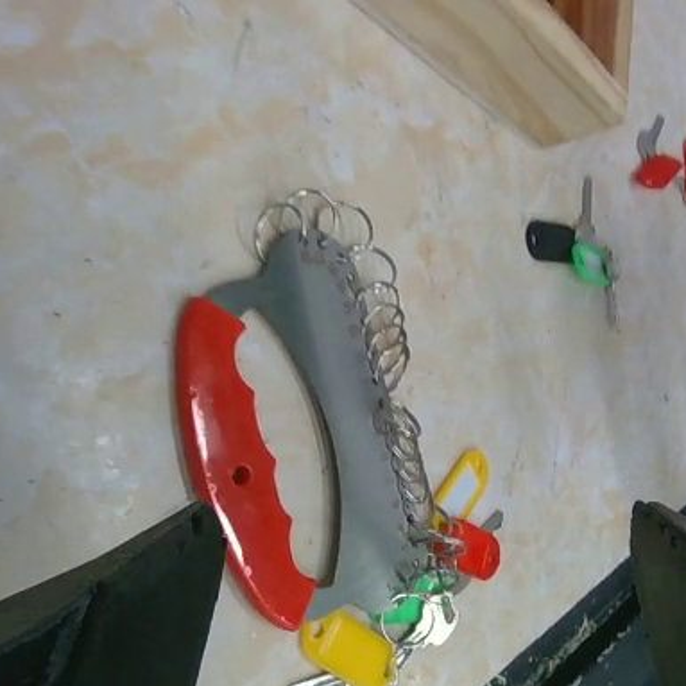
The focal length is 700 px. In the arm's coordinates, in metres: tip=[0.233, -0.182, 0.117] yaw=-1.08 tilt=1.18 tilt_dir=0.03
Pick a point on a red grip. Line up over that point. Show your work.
Red grip: pixel (224, 448)
Spot straight below the gripper: (188, 517)
Gap right in the image: about 0.008 m
Gap up in the image: about 0.022 m
Image right, in the arm's axes = (cos(yaw), sin(yaw)) = (cos(-1.08), sin(-1.08)) = (0.471, -0.882)
Image up, in the arm's axes = (-sin(yaw), cos(yaw)) = (0.882, 0.471)
Move = gap right * image right + gap up * image up = 0.008 * (0.471, -0.882) + 0.022 * (0.882, 0.471) = (0.023, 0.003) m
Target = tip + move = (0.233, -0.182) + (0.023, 0.003) = (0.256, -0.179) m
Length of the move = sqrt(0.023^2 + 0.003^2) = 0.023 m
Lined up to begin with (within 0.02 m)? 0.023 >= 0.02, so no
